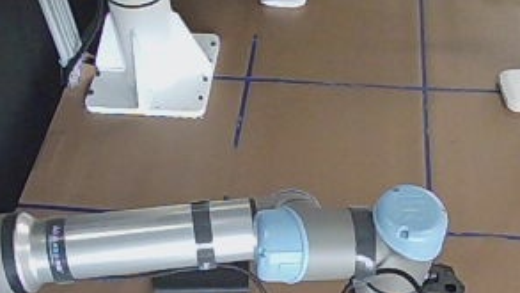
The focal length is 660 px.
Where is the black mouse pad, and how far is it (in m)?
(197, 281), 1.151 m
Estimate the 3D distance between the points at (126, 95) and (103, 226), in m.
0.77
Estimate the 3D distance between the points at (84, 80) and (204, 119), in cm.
29.9
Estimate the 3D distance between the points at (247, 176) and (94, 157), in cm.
32.0
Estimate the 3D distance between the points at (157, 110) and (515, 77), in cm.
79.0
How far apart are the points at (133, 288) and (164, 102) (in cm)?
46.2
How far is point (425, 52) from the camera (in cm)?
154.0
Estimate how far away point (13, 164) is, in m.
1.45
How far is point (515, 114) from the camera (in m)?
1.42
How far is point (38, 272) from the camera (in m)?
0.74
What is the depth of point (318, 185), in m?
1.30
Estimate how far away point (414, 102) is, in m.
1.44
